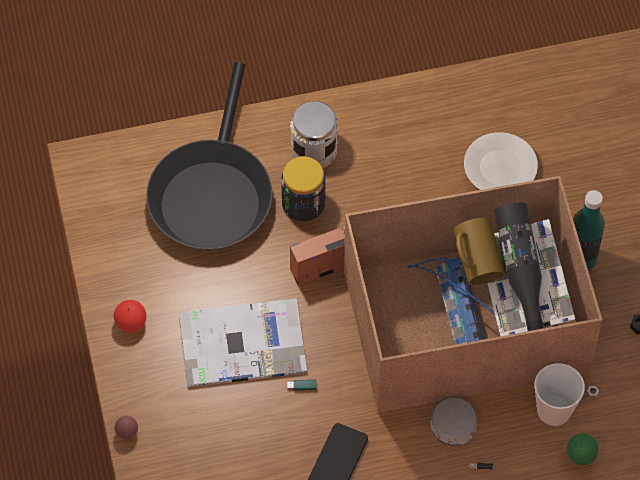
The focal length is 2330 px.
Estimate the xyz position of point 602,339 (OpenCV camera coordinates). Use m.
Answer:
(0.525, 0.185, 4.324)

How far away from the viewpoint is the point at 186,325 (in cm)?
432.4

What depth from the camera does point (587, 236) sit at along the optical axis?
14.012 ft

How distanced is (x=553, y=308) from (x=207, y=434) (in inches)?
26.28

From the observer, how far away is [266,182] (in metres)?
4.441

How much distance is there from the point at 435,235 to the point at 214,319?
44.0 centimetres

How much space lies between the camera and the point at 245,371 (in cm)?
427.9

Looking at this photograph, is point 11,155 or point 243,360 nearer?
point 243,360

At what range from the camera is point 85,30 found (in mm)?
5775

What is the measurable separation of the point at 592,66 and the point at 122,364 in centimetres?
111.8

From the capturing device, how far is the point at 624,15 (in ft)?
19.028

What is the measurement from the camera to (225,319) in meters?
4.331

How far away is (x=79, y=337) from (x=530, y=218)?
141.6 cm

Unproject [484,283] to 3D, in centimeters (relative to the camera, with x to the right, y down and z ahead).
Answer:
(29.8, 7.9, 420.9)

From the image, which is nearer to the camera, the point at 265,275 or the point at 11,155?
the point at 265,275

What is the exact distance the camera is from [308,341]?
432.0cm
